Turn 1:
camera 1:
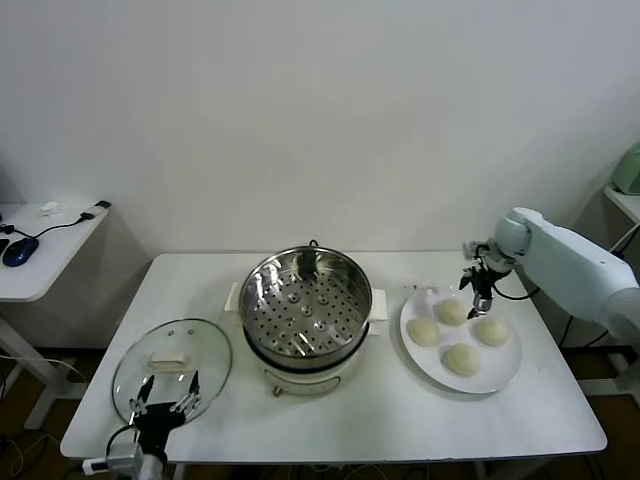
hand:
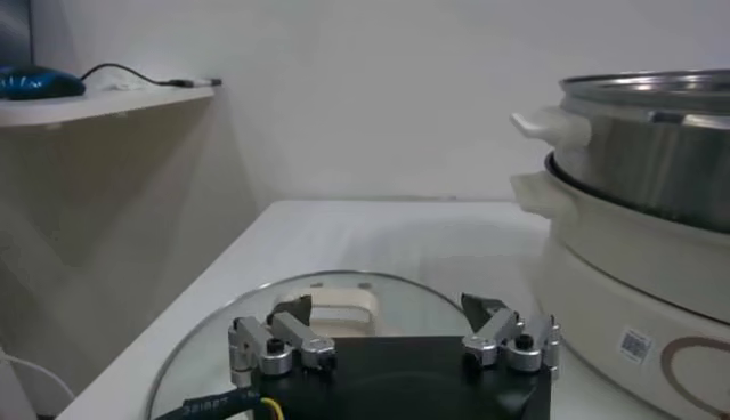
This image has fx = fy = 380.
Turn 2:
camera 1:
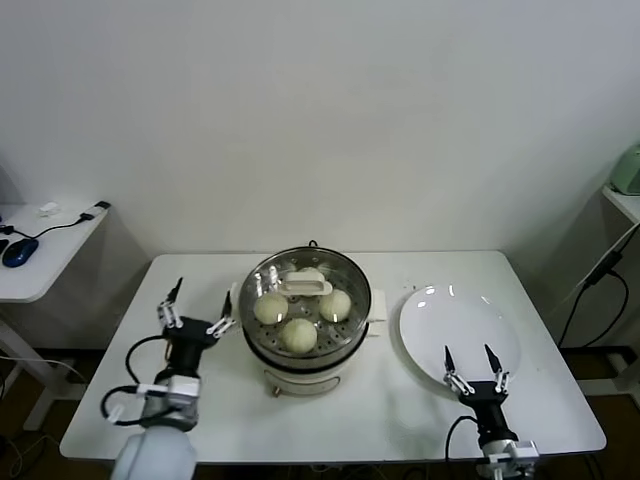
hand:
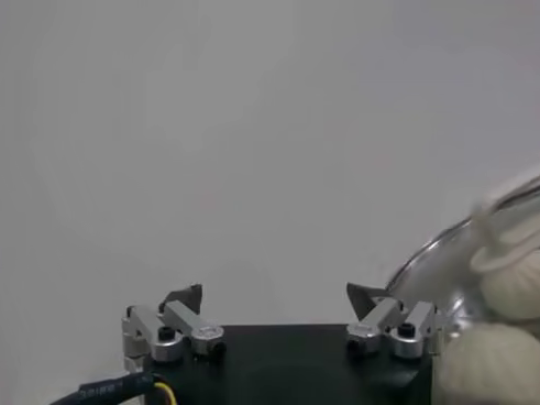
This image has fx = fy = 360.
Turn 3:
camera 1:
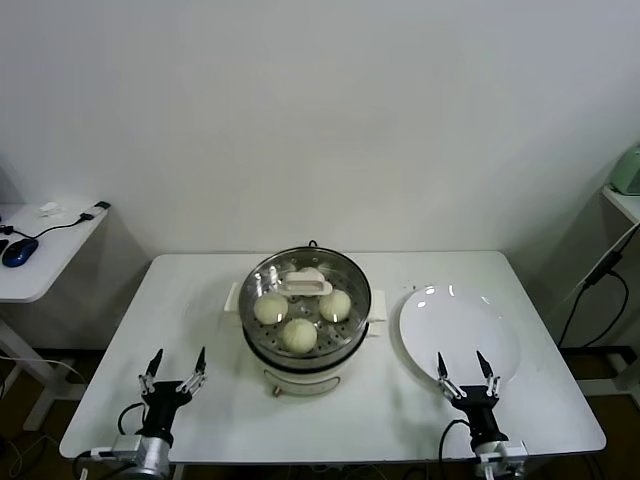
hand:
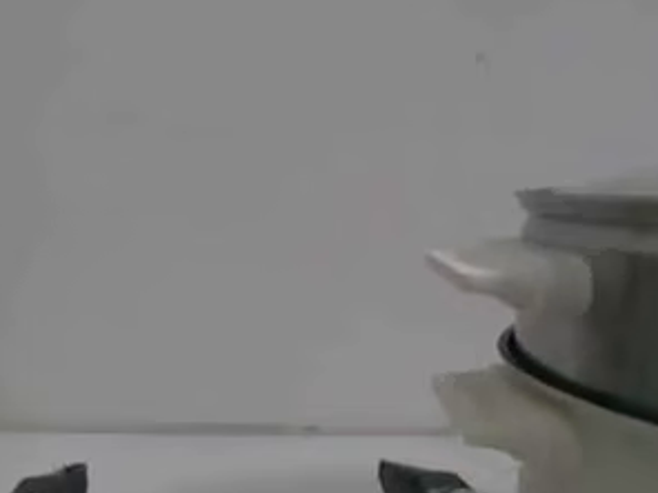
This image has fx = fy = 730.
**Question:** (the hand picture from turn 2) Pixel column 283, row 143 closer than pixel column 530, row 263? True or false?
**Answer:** false

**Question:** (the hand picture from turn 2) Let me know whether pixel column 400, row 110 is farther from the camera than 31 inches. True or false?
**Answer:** false

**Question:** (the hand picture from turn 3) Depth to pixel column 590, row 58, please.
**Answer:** 25.7 inches

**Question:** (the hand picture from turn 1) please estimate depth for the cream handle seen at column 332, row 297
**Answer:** 12.1 inches

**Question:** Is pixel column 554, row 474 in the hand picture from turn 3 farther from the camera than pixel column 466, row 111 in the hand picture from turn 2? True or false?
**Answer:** false

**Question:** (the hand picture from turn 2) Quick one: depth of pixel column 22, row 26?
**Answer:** 23.2 inches

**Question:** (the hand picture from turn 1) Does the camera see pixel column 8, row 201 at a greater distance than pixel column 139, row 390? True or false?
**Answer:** true

